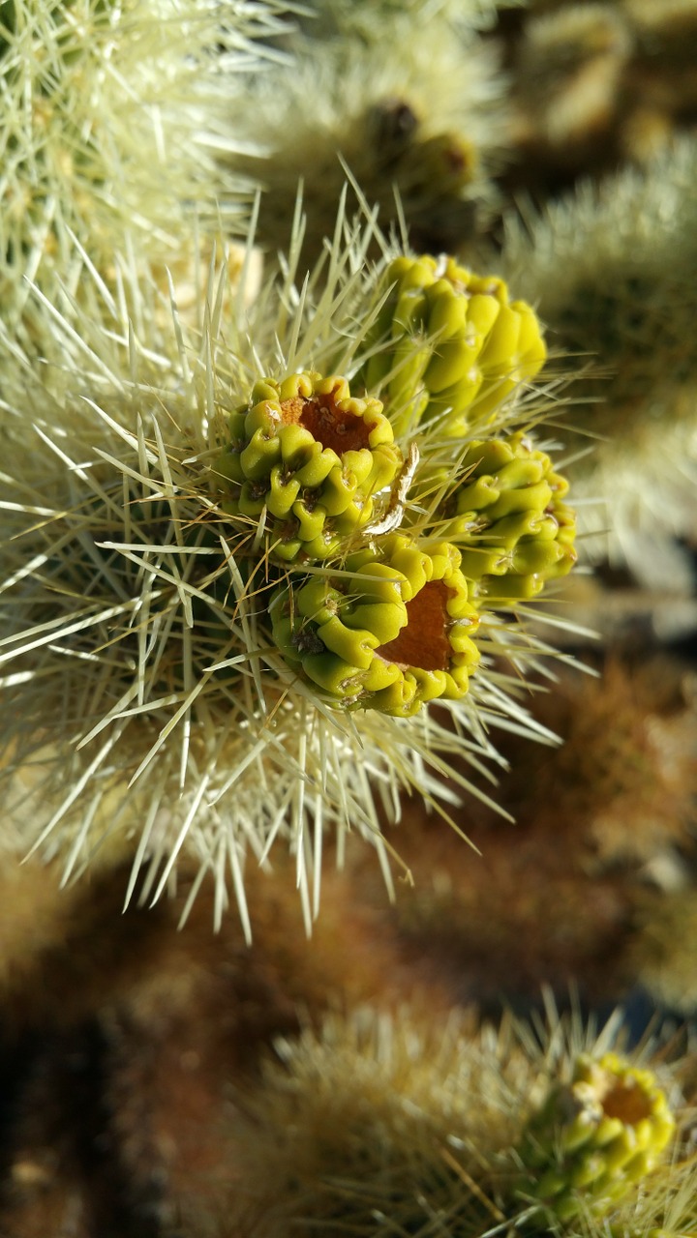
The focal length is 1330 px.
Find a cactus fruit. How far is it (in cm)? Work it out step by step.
Location: (383, 628)
Edge pixels: (274, 637), (477, 618)
Size in the image = √((477 - 274)² + (637 - 618)²) = 204 px
Actual size ≈ 2.6 cm
Distance from the camera = focal length × actual size / size in the image = 1330 × 2.6 / 204 = 17.0 cm
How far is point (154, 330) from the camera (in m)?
0.220
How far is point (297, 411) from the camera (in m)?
0.174
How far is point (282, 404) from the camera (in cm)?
17.4
